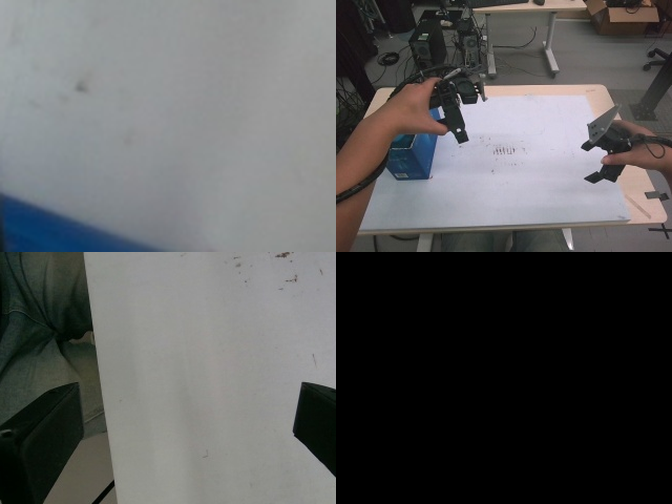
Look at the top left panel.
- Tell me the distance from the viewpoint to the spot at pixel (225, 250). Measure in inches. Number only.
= 13.3
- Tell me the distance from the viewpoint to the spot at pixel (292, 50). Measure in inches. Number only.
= 12.1
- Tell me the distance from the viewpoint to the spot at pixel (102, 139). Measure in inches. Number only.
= 13.3
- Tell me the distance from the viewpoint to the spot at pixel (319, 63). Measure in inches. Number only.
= 12.0
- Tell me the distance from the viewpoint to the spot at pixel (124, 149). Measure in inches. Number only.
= 13.2
